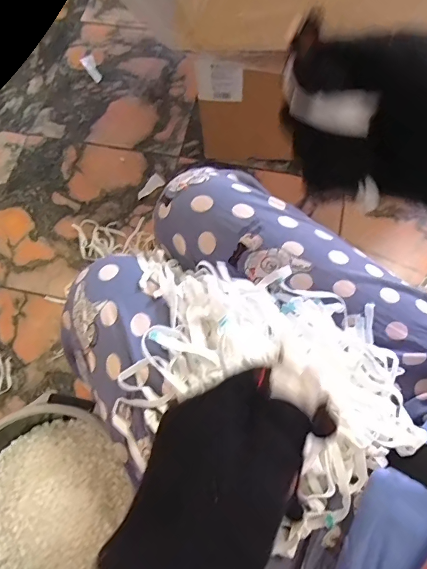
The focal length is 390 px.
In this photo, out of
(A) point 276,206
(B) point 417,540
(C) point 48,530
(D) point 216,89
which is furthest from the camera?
(D) point 216,89

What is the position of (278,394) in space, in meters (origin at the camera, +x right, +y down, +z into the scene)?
(0.033, 0.056, 0.197)

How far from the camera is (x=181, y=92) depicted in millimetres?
1003

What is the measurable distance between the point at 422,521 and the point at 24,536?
47.5 centimetres

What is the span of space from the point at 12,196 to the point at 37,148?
14.2 centimetres

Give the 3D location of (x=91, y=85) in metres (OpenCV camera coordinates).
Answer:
(-0.326, -0.528, 1.034)

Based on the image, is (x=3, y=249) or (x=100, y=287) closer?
(x=100, y=287)

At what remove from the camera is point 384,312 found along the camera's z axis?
0.347 metres

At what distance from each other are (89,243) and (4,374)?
32.3 cm

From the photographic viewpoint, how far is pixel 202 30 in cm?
48.2

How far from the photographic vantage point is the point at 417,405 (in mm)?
326

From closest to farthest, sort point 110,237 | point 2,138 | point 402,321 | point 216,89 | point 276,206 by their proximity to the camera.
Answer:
point 402,321
point 276,206
point 216,89
point 110,237
point 2,138

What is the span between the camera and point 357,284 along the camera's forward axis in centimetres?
35.1

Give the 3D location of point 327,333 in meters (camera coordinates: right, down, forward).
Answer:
(0.091, 0.039, 0.310)

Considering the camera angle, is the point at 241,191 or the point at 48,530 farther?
the point at 48,530

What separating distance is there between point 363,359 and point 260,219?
5.99 inches

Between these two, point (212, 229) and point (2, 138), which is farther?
point (2, 138)

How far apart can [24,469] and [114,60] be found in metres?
1.009

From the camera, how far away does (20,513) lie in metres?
0.504

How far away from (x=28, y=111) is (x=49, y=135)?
10.5 centimetres

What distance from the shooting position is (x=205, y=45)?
0.493 metres

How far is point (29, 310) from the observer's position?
0.837 metres

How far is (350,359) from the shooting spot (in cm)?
30.6
